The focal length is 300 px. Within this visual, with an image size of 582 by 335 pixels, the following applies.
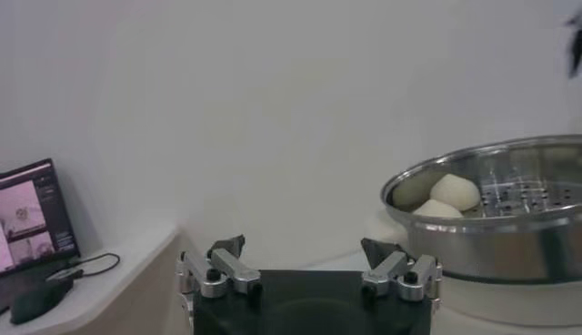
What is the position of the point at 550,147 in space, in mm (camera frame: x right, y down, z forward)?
(382, -32, 438)

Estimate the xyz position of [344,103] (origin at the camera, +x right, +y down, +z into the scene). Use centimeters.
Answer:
(11.7, -14.8, 68.0)

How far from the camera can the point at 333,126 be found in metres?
0.691

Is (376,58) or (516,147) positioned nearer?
(516,147)

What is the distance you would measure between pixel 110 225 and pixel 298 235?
19.07 inches

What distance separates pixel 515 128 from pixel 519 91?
81 mm

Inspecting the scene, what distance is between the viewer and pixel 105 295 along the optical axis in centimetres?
45.9

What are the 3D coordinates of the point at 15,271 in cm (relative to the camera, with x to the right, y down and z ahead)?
(-67.8, 25.2, 72.7)

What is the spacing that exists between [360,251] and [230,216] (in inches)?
13.05

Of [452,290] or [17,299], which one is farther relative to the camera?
[17,299]

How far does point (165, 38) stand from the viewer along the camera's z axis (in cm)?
67.9

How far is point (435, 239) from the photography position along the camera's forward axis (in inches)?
12.89

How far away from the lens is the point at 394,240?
375 millimetres

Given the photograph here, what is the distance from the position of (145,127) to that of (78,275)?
342mm

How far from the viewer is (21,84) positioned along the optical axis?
71.7 centimetres

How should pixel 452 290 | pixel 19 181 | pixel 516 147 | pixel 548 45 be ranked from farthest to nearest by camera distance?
1. pixel 19 181
2. pixel 548 45
3. pixel 516 147
4. pixel 452 290

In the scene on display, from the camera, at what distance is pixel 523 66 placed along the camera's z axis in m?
0.634

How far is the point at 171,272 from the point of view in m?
0.778

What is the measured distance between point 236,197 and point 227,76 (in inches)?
11.17

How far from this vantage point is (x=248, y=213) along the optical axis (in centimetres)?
73.9

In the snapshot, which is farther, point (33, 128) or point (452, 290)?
point (33, 128)

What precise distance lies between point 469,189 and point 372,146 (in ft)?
0.839

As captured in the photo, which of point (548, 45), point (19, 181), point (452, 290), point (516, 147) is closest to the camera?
point (452, 290)
